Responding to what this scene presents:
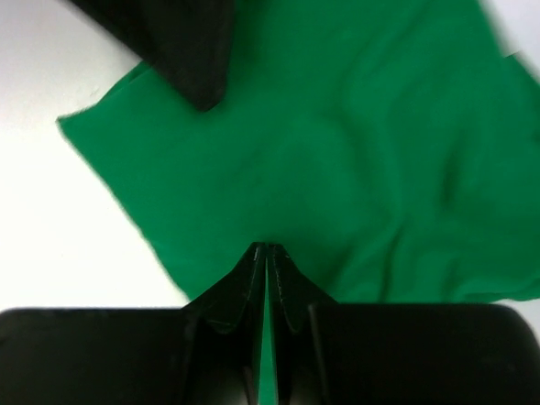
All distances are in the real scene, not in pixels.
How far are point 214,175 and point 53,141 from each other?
0.110m

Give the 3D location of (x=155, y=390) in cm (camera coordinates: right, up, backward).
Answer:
(-1.0, -1.7, -3.2)

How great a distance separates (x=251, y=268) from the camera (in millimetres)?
112

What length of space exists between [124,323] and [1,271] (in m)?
0.258

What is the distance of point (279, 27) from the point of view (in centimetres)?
14.3

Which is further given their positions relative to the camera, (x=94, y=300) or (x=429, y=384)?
(x=94, y=300)

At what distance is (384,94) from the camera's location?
147 millimetres

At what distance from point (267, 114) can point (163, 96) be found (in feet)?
0.160

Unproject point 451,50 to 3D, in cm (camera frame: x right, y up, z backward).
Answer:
(7.2, 6.0, -14.2)

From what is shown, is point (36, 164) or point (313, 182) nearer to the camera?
point (313, 182)

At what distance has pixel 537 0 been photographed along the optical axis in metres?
0.170

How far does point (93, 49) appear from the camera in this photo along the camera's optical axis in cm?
19.3

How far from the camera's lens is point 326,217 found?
16.5 cm

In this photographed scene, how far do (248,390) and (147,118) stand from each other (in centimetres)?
12.4

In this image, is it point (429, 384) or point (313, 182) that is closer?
point (429, 384)

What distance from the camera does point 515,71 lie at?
0.154m

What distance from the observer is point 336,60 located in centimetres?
14.5

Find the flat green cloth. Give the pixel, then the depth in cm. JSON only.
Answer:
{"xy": [360, 165], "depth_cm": 15.6}
